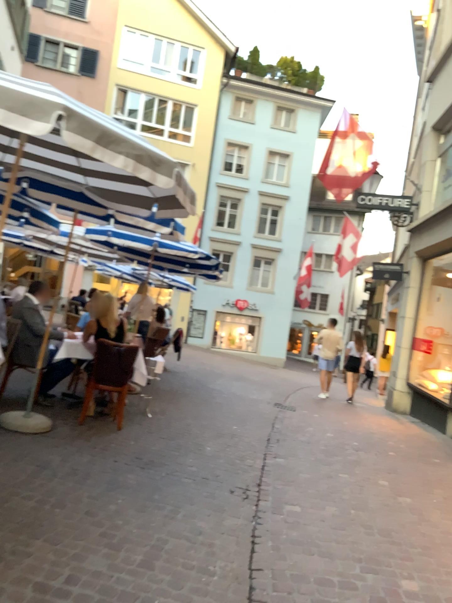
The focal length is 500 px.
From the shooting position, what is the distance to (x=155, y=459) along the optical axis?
14.1ft

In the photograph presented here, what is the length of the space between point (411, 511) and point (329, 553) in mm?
1227

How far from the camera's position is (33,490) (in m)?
3.25

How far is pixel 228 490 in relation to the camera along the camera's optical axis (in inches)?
153

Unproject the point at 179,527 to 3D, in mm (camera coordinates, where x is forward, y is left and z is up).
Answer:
(3104, 285, -1432)

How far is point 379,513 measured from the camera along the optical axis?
150 inches

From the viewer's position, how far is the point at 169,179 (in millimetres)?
2357

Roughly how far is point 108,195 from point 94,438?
2219 millimetres

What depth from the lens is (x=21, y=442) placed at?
13.5 ft

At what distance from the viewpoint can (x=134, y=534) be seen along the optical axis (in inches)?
114

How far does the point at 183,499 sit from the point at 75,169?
2.46m

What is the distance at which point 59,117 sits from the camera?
194 cm

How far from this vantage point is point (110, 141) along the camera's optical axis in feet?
6.91

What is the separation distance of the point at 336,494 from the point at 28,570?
2570 mm

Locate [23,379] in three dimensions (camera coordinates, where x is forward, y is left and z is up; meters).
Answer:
(4.67, 1.87, -0.78)

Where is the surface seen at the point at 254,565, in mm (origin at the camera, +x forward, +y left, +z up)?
(2822, -163, -1513)
